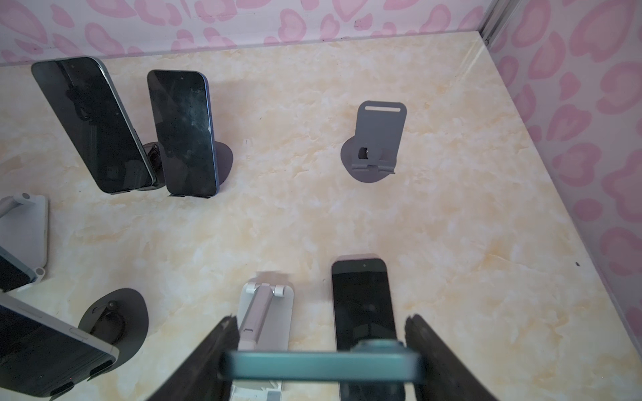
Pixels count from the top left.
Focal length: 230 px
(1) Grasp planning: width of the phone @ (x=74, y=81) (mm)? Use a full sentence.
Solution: Width-wise, the phone @ (x=74, y=81) comes in at 76 mm.
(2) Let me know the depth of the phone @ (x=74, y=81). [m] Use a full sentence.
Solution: The camera sees the phone @ (x=74, y=81) at a depth of 0.249 m.
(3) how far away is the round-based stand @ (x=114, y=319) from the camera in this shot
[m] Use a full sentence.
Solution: The round-based stand @ (x=114, y=319) has a depth from the camera of 0.270 m.
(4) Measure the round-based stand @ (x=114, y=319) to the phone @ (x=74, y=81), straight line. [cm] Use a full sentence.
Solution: The direct distance between the round-based stand @ (x=114, y=319) and the phone @ (x=74, y=81) works out to 26.0 cm.
